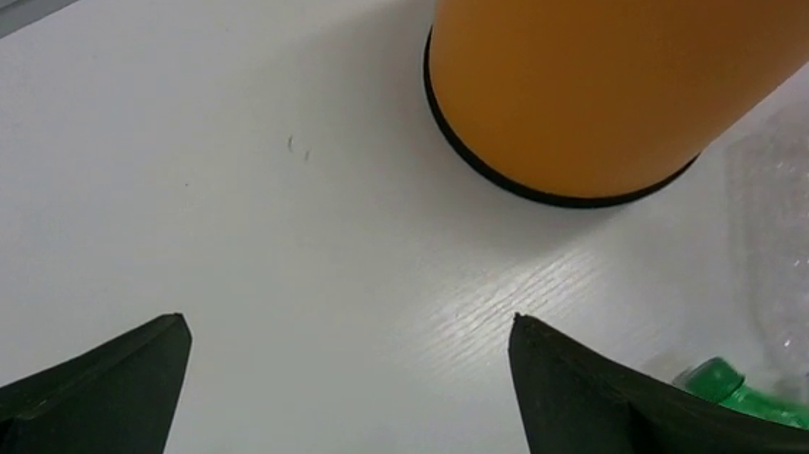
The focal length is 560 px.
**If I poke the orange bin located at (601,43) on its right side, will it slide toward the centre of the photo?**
yes

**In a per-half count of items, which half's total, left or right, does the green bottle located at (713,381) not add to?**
left

